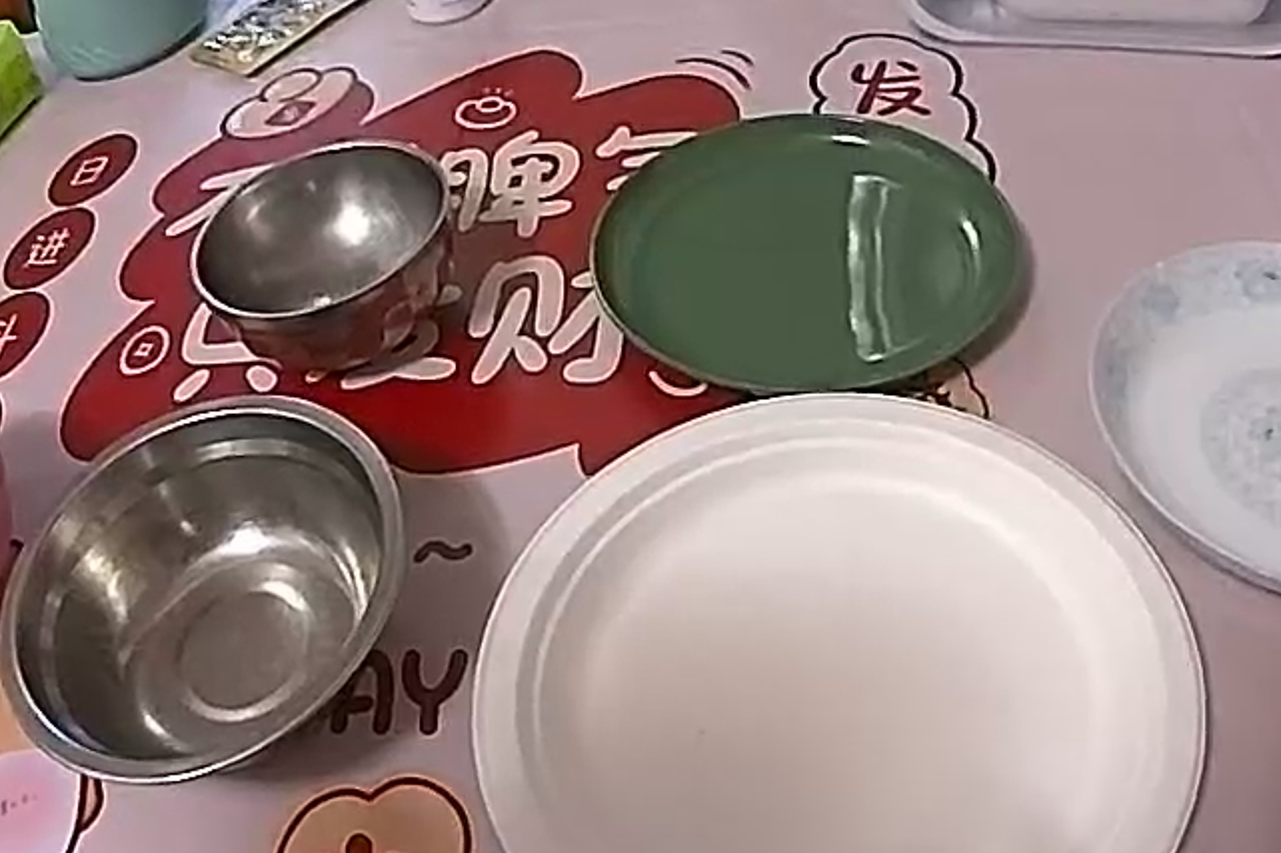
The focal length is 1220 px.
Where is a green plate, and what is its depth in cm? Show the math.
Position in the image: (776, 258)
Endpoints: (594, 263), (1023, 243)
Size in the image = sqrt((1023 - 594)^2 + (263 - 243)^2) = 429 px
Physical size ≈ 17.8 cm
Depth = focal length * physical size / size in the image = 1220 * 17.8 / 429 = 50.6 cm
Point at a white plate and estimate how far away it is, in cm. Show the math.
Position in the image: (832, 700)
Endpoints: (472, 719), (1204, 719)
Size in the image = 1204 - 472 = 732 px
Physical size ≈ 22.8 cm
Depth = focal length * physical size / size in the image = 1220 * 22.8 / 732 = 38.0 cm
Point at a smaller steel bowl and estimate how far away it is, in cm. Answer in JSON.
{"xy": [322, 258], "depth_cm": 48.1}
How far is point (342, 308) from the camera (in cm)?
43.1
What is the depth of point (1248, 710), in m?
0.381
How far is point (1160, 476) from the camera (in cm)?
43.1
